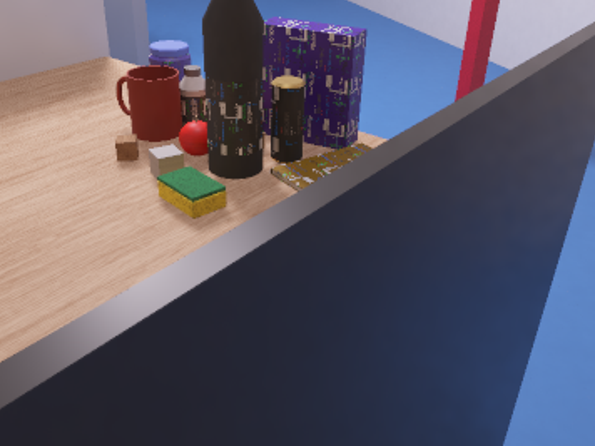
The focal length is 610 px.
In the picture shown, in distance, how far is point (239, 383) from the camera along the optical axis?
0.317 metres

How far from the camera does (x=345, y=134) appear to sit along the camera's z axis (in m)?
1.053

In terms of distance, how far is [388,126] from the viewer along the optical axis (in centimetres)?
288.7

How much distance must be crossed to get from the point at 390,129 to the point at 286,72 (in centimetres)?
186.6

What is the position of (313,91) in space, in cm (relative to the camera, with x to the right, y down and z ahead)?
(2.7, -22.4, 104.2)

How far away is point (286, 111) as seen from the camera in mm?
965

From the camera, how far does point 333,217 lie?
1.113 feet

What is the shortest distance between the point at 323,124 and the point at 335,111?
0.112 feet

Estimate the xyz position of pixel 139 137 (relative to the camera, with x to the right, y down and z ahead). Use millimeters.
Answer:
(-278, -151, 1082)

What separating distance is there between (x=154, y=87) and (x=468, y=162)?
68.1cm

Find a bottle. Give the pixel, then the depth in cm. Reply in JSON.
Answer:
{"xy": [234, 77], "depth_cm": 88.0}

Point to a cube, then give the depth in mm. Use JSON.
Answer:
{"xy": [164, 159], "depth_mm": 926}

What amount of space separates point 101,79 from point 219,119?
0.585 meters

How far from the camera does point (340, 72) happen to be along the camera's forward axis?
1.007 metres

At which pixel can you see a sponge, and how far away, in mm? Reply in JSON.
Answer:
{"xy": [191, 191], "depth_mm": 849}

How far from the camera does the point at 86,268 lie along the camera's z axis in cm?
73.9

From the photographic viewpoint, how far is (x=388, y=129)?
285.0 cm
